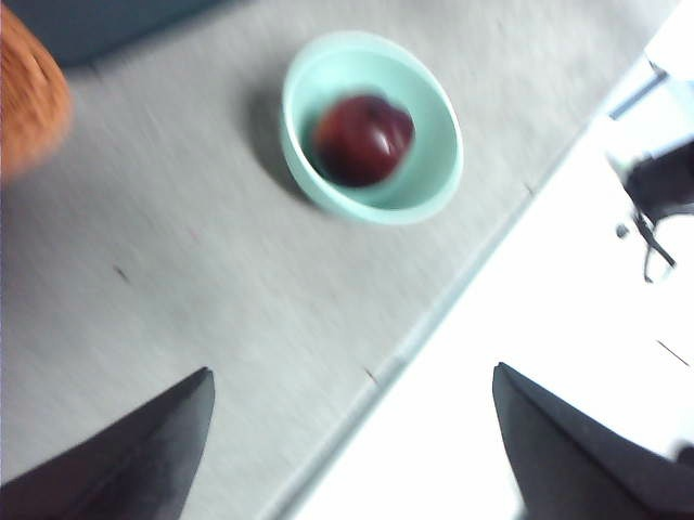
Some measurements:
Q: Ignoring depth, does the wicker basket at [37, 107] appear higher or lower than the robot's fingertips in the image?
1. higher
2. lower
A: 1. higher
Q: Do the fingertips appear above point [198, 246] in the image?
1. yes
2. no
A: 2. no
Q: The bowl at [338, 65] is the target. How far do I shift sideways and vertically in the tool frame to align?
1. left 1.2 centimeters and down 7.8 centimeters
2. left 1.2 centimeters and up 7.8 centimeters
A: 2. left 1.2 centimeters and up 7.8 centimeters
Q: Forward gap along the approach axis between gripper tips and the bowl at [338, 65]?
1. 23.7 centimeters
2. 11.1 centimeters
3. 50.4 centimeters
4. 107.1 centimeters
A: 1. 23.7 centimeters
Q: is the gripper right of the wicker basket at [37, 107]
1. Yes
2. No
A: 1. Yes
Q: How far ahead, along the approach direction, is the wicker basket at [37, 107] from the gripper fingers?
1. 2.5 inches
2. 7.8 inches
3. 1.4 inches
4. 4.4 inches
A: 4. 4.4 inches
